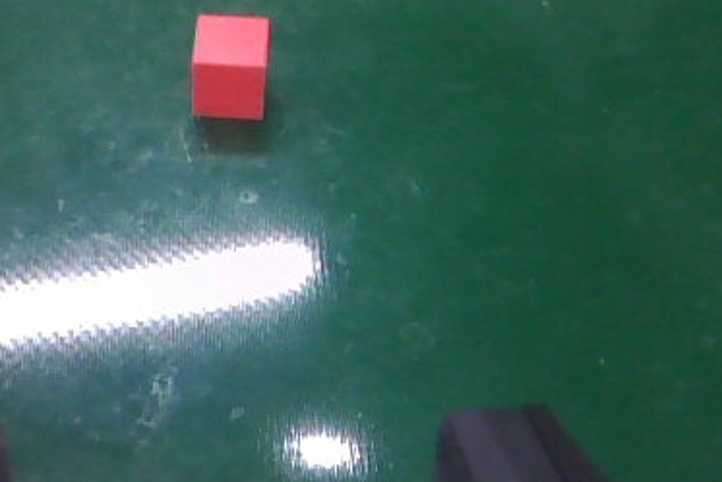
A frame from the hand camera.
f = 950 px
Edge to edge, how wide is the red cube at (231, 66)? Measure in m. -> Something like 0.03 m.
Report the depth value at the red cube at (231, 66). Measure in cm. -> Roughly 44 cm.
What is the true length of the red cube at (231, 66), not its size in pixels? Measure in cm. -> Around 5 cm long.
